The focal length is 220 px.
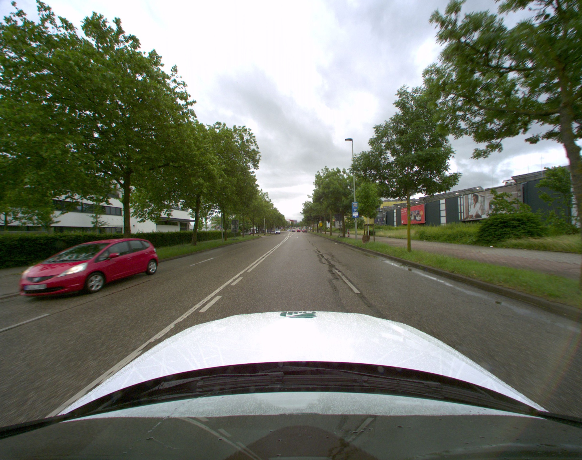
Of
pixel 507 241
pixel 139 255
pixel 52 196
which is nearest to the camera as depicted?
pixel 139 255

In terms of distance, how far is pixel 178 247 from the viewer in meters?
18.8

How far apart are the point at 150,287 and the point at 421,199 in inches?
1863

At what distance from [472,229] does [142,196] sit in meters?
27.0

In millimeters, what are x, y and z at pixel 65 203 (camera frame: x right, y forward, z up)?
(-12049, 11454, 1307)

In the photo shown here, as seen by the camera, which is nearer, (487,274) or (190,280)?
(487,274)

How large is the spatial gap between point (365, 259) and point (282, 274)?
518 centimetres

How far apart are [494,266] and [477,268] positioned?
0.46m

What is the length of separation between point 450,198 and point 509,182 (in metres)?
6.20

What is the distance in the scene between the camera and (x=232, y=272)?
810 cm

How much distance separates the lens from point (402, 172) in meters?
11.9

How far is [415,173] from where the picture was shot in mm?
11221

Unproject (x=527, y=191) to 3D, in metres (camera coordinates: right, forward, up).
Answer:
(22.34, 20.95, 3.52)

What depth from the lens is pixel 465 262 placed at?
734cm

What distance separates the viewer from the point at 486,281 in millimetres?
5517

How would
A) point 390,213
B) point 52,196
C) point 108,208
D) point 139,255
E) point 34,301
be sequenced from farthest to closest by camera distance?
point 390,213
point 108,208
point 52,196
point 139,255
point 34,301

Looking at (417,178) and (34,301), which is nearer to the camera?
(34,301)

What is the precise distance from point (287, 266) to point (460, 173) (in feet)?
31.4

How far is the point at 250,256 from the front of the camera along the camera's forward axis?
12640 mm

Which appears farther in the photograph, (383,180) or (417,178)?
(383,180)

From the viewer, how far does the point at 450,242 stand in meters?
16.1

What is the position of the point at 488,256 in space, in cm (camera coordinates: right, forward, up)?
(823, 925, -116)

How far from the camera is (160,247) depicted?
9.59m
